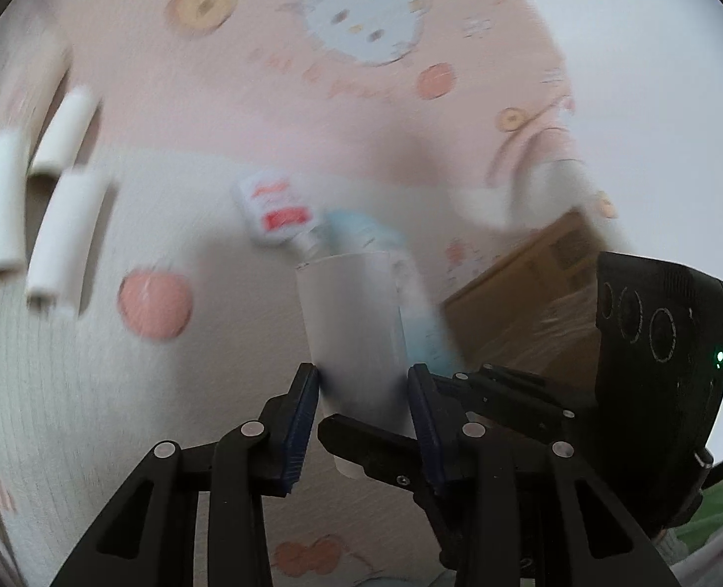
**Question:** Estimate the camera's range to the cardboard box located at (537, 282).
[1] 0.401 meters
[2] 0.248 meters
[3] 0.154 meters
[4] 0.095 meters
**Answer:** 2

**Question:** what depth is the red-and-white pouch located at (275, 208) at
[1] 0.806 meters
[2] 0.253 meters
[3] 0.142 meters
[4] 0.452 meters
**Answer:** 2

**Question:** The pink cartoon-print blanket located at (225, 74) from the red-and-white pouch located at (275, 208), distance?
[1] 0.065 meters
[2] 0.163 meters
[3] 0.103 meters
[4] 0.256 meters
**Answer:** 2

**Question:** Quick one: depth of the large white paper roll located at (357, 326)?
[1] 0.550 meters
[2] 0.250 meters
[3] 0.114 meters
**Answer:** 3

